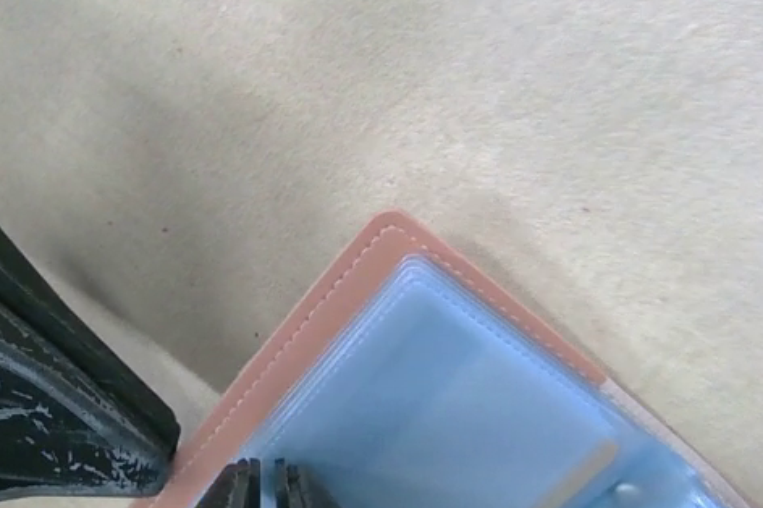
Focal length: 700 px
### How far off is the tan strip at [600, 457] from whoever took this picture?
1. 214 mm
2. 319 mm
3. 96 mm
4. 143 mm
4

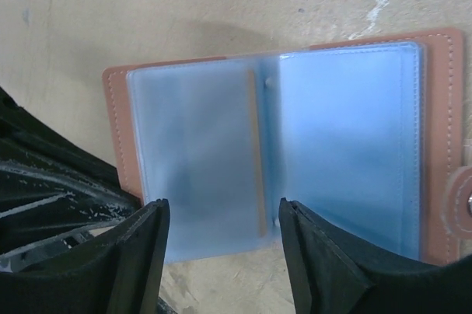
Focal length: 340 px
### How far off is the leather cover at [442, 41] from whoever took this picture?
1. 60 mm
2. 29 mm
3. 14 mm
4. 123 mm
4

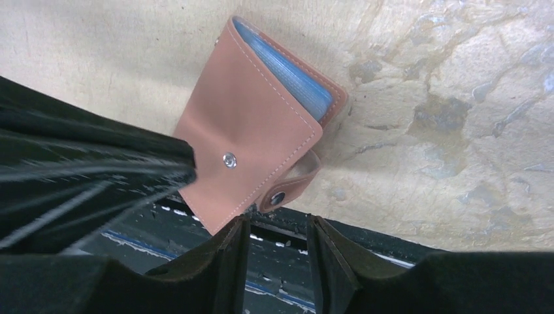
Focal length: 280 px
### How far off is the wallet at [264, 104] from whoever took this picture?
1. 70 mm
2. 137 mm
2

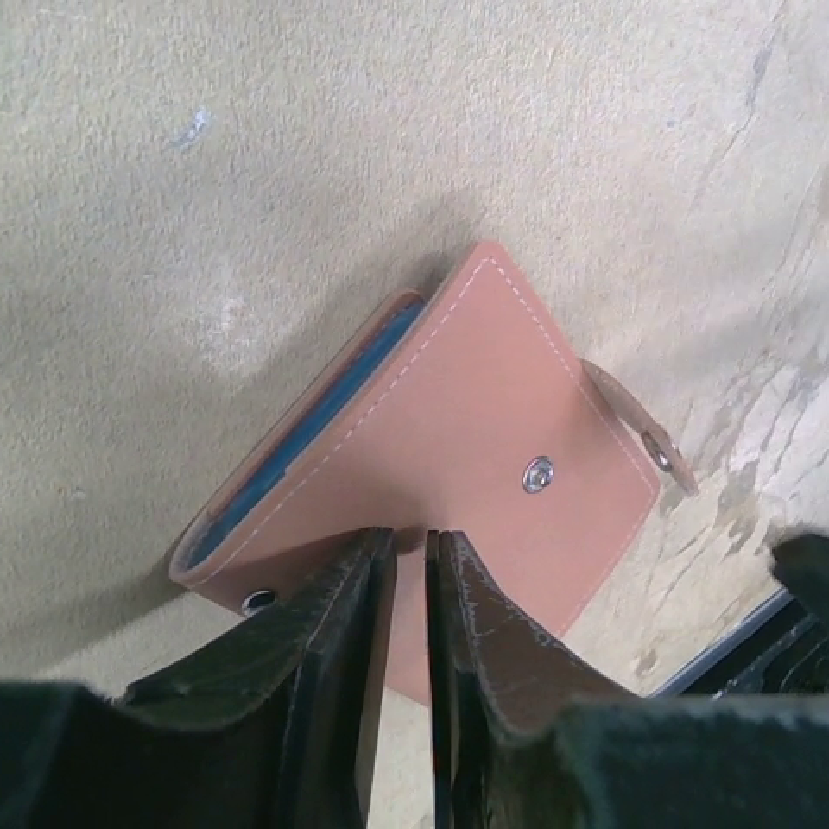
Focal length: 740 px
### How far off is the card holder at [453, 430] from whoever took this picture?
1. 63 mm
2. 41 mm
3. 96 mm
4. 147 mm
4

